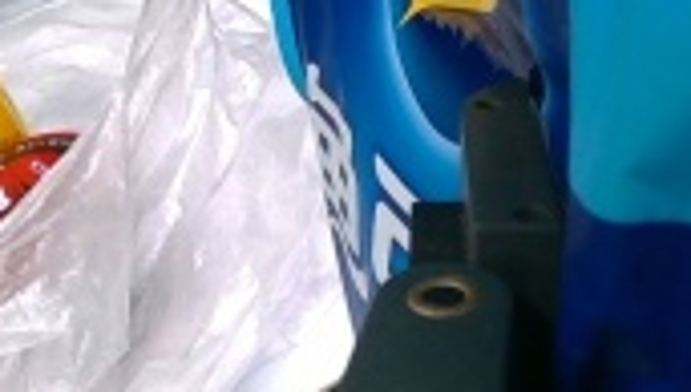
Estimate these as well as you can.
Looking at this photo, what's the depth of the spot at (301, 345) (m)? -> 0.356 m.
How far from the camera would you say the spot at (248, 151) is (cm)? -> 33.5 cm.
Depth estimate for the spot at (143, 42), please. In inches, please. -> 12.0 in.
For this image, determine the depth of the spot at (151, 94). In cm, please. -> 30.5 cm.
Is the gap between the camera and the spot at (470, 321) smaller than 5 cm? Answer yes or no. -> No.
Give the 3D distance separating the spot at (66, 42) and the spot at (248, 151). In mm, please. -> 170 mm.
